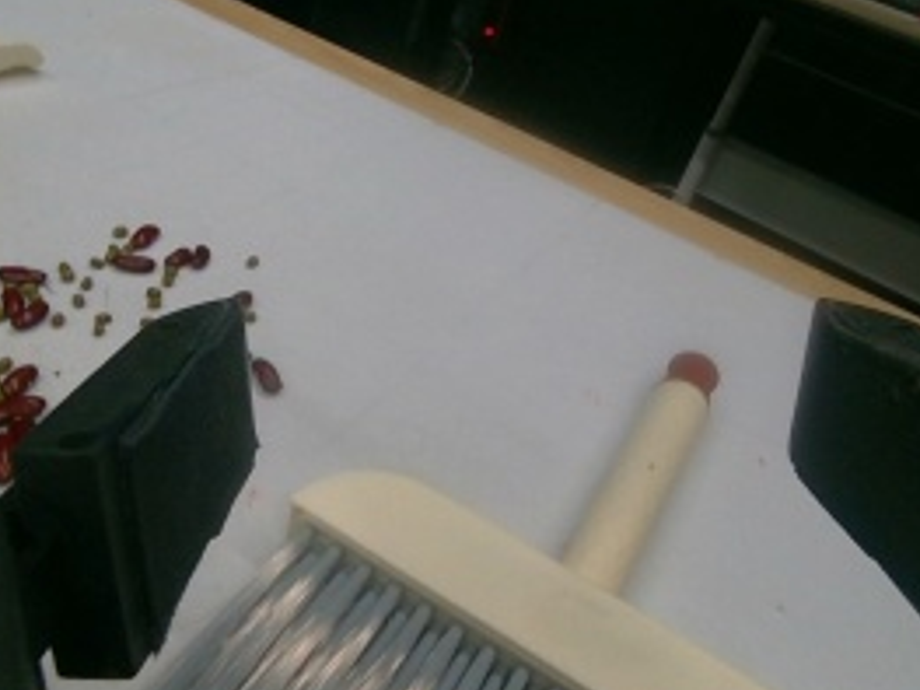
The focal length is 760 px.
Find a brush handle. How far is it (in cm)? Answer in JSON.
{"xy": [606, 544], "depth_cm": 24.5}
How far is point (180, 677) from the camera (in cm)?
18.3
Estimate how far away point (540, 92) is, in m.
1.959
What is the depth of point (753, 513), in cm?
28.7
